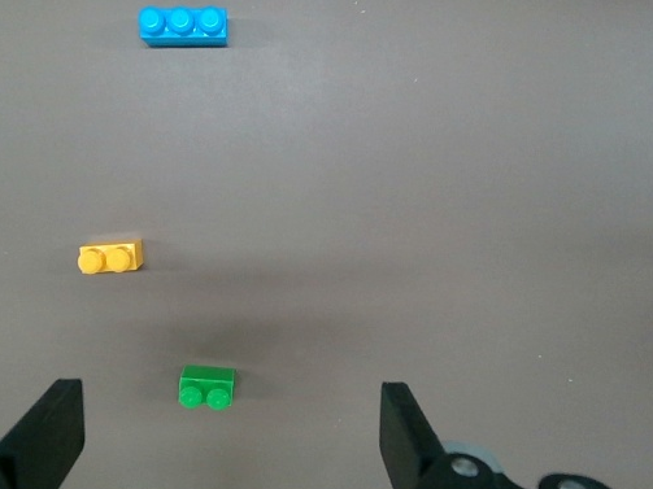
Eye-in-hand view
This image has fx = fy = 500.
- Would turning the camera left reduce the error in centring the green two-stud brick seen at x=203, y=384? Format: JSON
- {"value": "yes"}
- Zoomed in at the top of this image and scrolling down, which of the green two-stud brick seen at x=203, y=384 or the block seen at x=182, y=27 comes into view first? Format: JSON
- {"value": "the block"}
